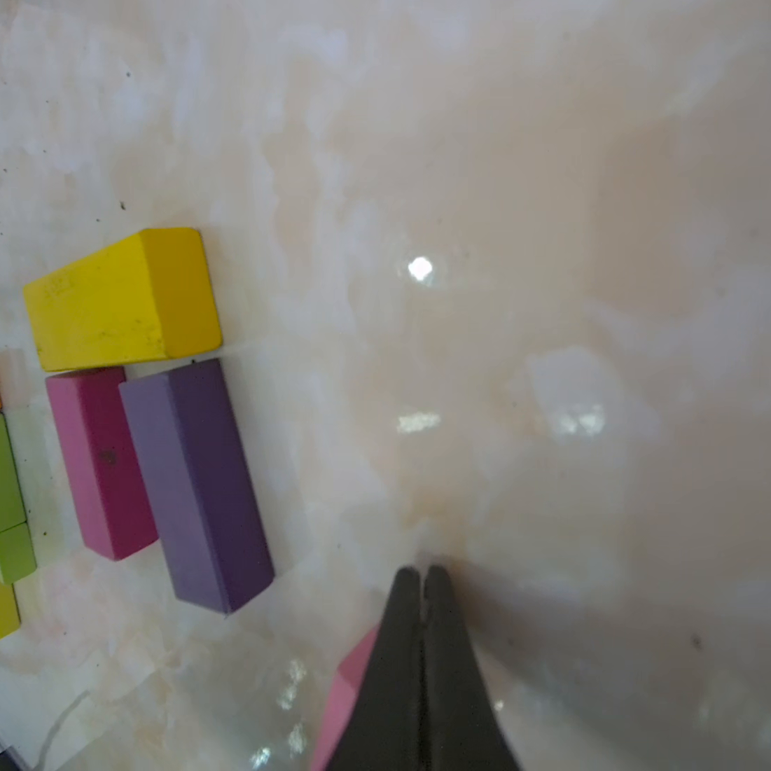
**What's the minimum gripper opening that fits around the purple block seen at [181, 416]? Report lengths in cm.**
3 centimeters

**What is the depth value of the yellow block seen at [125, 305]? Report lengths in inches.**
It's 5 inches away.

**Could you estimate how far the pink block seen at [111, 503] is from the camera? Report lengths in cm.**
It's about 16 centimeters away.

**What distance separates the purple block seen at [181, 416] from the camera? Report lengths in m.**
It's 0.12 meters away.

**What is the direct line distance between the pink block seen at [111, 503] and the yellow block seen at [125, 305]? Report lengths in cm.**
8 centimeters or so.

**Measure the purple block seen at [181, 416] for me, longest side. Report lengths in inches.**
Probably 2 inches.

